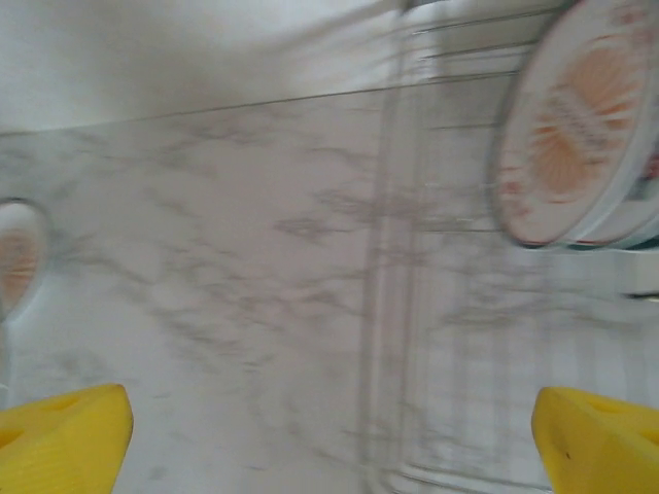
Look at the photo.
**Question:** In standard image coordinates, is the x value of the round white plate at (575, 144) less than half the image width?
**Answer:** No

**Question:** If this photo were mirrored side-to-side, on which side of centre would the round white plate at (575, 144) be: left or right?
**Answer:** Left

